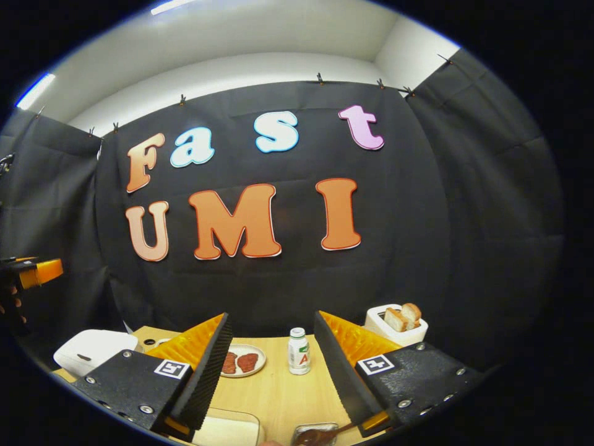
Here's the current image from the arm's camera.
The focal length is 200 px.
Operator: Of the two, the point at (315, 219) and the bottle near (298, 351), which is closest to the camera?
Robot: the bottle near (298, 351)
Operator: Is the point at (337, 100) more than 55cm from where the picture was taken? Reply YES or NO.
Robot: YES
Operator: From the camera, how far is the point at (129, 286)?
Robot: about 76.3cm
